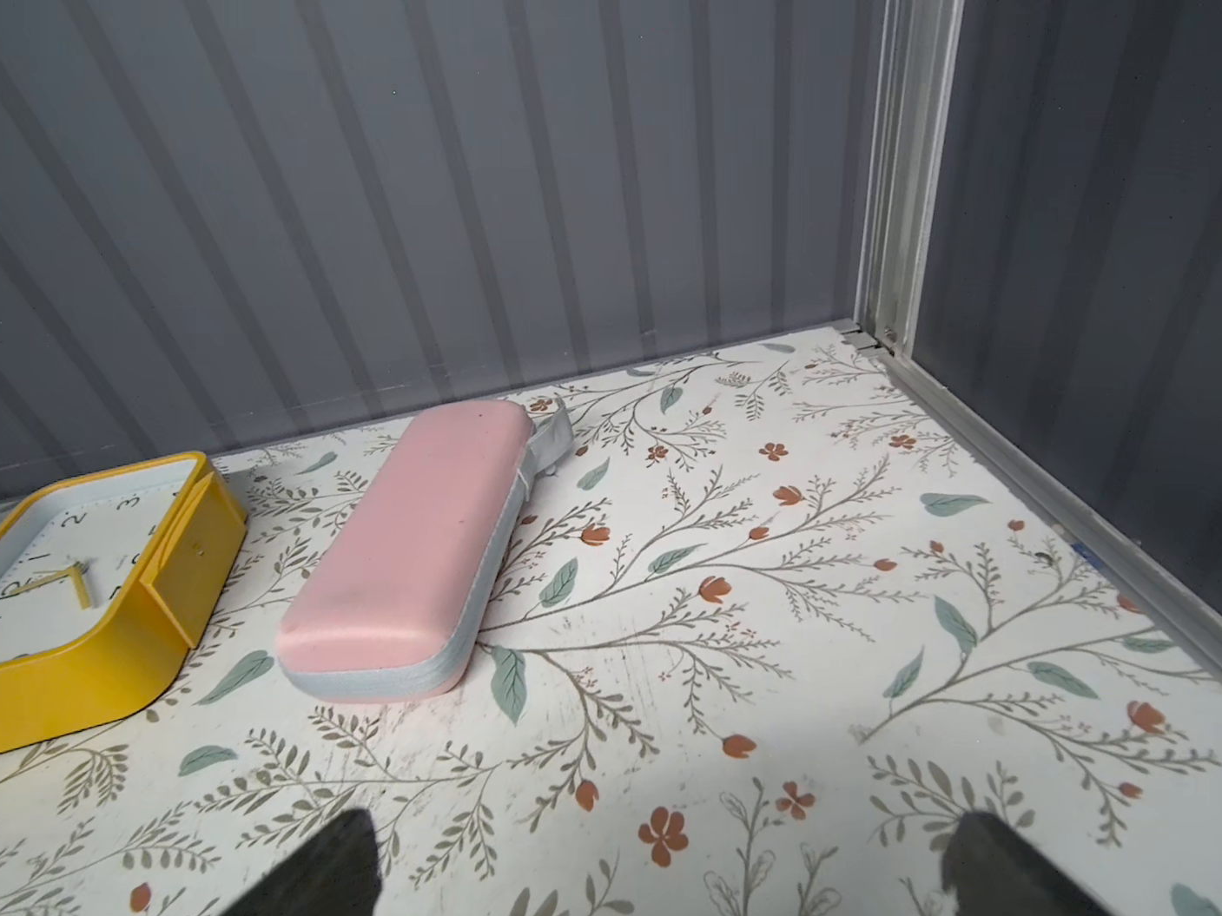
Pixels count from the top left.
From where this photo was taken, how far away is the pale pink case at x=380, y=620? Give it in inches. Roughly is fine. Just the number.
9
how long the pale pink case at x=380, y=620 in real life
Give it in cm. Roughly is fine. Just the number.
17
